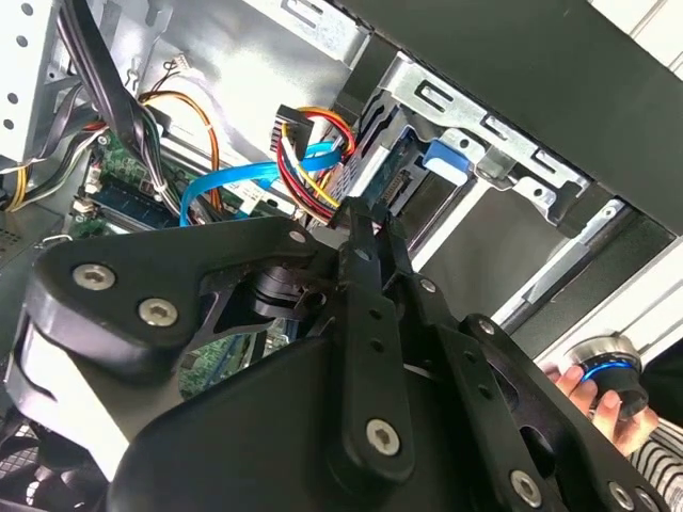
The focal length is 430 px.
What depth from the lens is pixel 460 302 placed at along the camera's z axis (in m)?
0.252

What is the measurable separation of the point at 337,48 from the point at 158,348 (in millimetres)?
101

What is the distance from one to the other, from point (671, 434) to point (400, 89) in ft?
2.571

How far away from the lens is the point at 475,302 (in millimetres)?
237

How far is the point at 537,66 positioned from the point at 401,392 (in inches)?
4.09

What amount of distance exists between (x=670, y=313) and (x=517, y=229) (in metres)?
0.282

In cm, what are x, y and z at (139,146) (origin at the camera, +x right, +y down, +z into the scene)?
(-10.9, -5.8, 22.9)

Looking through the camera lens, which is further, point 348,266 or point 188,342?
point 348,266

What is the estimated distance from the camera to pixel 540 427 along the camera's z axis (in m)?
0.097

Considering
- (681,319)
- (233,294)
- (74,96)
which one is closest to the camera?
(233,294)

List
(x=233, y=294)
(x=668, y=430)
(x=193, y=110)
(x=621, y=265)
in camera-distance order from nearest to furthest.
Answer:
(x=233, y=294) → (x=621, y=265) → (x=193, y=110) → (x=668, y=430)

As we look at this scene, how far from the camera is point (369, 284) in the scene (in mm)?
106

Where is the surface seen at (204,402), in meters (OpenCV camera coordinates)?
(-0.020, 0.022, 0.063)

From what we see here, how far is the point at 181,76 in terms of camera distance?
0.286 meters

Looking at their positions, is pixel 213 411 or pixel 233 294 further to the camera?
pixel 233 294

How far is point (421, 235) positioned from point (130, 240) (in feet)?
0.400

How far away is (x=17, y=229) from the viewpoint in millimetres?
307

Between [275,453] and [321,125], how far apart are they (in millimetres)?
245

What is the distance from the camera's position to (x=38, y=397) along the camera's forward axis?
7.2 centimetres

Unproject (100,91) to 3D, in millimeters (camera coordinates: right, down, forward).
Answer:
(-100, -69, 176)

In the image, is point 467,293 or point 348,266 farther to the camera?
point 467,293

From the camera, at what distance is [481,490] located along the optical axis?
66 mm

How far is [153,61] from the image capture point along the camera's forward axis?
0.914ft
